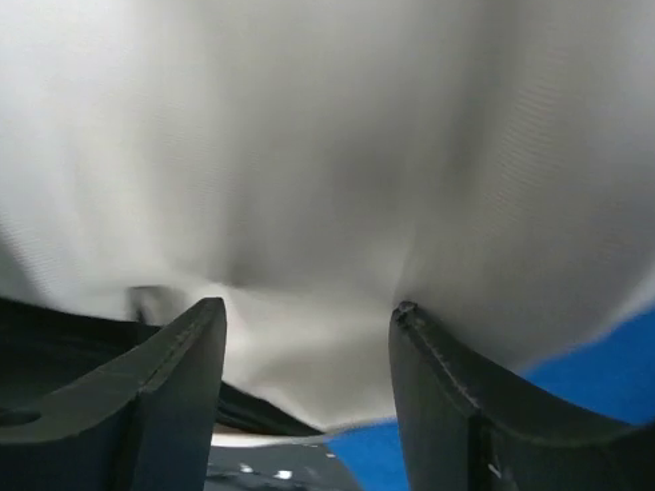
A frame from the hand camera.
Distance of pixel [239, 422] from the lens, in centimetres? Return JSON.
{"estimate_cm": 19.2}

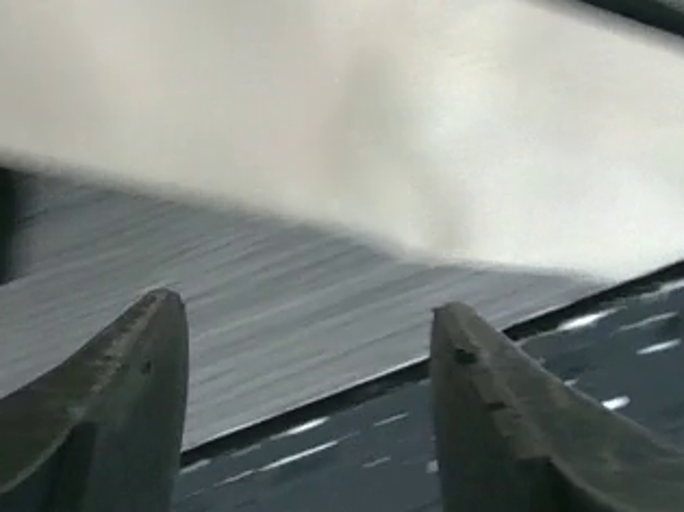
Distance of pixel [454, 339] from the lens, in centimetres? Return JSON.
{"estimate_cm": 12.4}

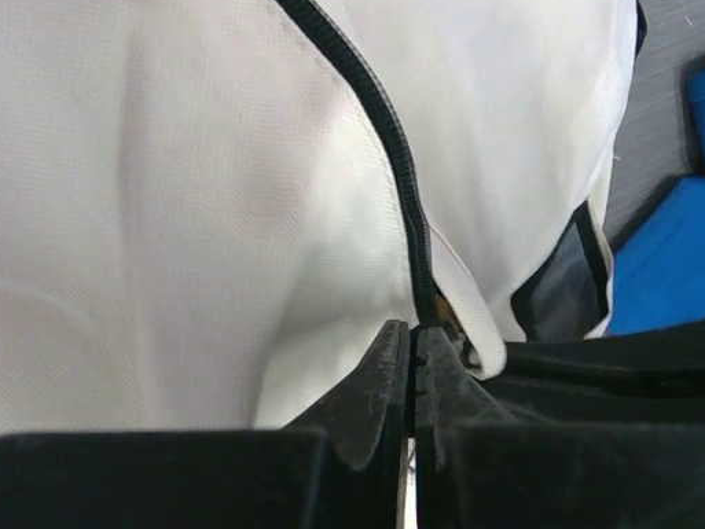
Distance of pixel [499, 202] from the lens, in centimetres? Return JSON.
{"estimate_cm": 21.7}

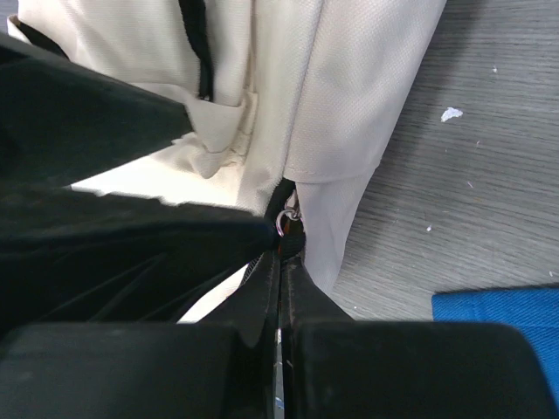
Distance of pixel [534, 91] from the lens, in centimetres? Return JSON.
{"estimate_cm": 16.8}

